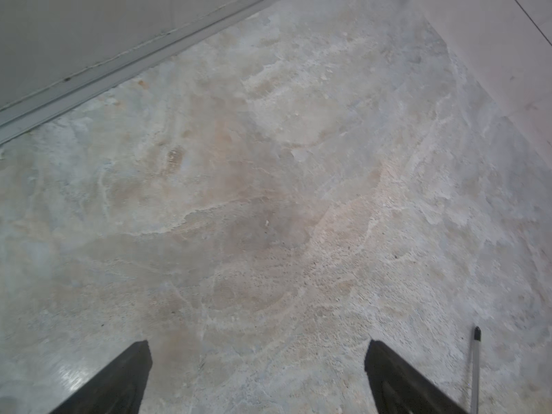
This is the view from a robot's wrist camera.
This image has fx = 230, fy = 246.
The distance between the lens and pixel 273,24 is 270 millimetres.
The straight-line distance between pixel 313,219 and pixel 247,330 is 106 millimetres.
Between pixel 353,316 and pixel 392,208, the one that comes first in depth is pixel 353,316.
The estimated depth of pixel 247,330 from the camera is 174 millimetres.
